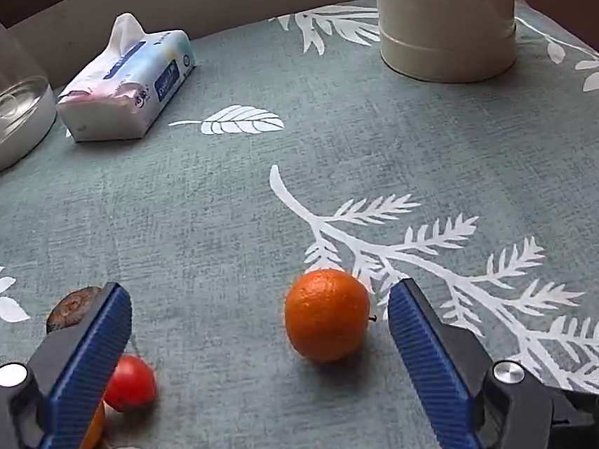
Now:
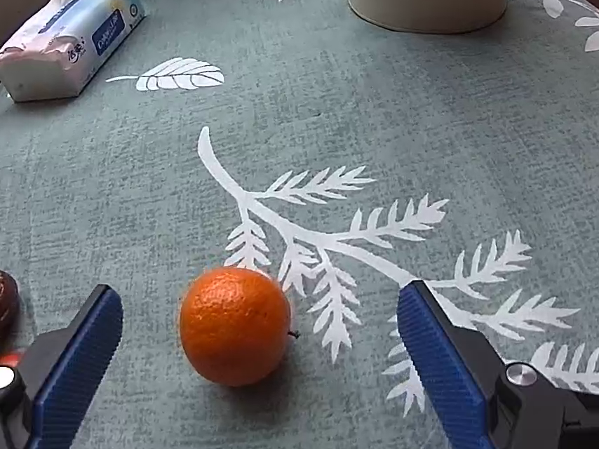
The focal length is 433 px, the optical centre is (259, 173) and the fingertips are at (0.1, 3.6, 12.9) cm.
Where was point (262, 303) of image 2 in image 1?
[352, 292]
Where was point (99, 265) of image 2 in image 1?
[192, 280]
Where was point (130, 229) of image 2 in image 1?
[216, 250]
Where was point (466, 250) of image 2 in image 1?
[494, 254]
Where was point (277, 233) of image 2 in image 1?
[346, 247]
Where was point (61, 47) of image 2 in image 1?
[128, 93]
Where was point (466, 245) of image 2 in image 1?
[494, 249]
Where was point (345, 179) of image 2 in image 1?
[396, 204]
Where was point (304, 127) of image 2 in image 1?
[359, 164]
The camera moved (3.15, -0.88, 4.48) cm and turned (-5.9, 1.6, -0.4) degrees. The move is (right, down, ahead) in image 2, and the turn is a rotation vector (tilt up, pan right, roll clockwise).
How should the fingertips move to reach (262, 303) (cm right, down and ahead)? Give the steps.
Same point in image 1: (352, 292)
Lens distortion: small
Without the rotation = (352, 292) rotated by (5.9, -1.6, 0.4) degrees = (337, 245)
Disparity in x = 337 - 262 = 75 px
Pixels from centre = 337 - 259 = 78 px
Depth = (focal length * move right - pixels from centre * move ahead) / disparity = (433 * 3.15 - 78 * 4.48) / 75 = (1363.95 - 349.44) / 75 = 1014.51 / 75 = 13.5 cm
Right of the camera = (x - centre x) * depth / focal length = (262 - 259) * 13.5 / 433 = 0.1 cm
Down from the camera = (y - centre y) * depth / focal length = (303 - 173) * 13.5 / 433 = 4.1 cm
From the fingertips = (right, down, depth) - fingertips = (0.1, 4.1, 13.5) - (0.1, 3.6, 12.9) = (0.0, 0.5, 0.6) cm
Between the fingers? yes
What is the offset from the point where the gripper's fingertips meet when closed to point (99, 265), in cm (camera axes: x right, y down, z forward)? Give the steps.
Same point in image 1: (192, 280)
Lens distortion: too large to triangulate
Depth by eye ≈ 19.2 cm
Right of the camera ≈ -7.6 cm
Down from the camera ≈ 4.4 cm
From the fingertips = (right, down, depth) - fingertips = (-7.6, 4.4, 19.2) - (0.1, 3.6, 12.9) = (-7.7, 0.8, 6.3) cm
Between the fingers? no
